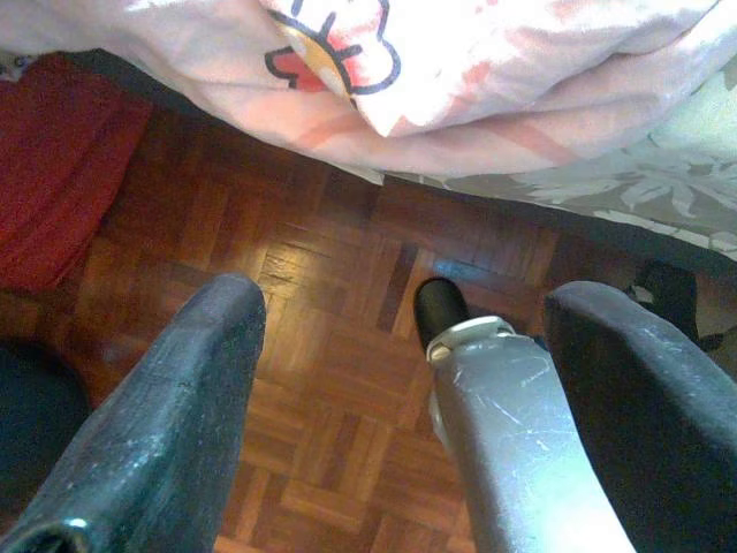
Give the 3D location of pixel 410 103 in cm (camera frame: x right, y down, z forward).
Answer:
(1.8, -7.7, 20.8)

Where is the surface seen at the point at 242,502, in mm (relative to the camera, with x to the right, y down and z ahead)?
(-188, 336, 693)

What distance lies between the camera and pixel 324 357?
671 millimetres

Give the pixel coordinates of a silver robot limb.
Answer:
(519,438)

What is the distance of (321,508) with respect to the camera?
0.685 m

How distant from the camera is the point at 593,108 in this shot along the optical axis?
0.665 feet

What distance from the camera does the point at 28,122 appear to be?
1.549 ft

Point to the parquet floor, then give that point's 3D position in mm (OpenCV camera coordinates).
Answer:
[334,380], at (-50, 149, 672)

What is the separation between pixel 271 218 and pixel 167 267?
0.556 ft

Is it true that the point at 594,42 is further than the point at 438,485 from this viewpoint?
No

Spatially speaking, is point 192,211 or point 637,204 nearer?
point 637,204

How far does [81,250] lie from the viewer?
661 mm

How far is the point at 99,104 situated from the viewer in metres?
0.538

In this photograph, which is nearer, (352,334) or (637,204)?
(637,204)

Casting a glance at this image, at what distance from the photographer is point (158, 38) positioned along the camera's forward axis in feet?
0.806

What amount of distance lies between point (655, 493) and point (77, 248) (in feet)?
2.401

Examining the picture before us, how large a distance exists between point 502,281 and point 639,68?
1.571 feet

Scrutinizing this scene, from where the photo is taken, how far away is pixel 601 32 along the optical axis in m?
0.164

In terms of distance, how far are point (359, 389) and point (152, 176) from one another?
427 mm
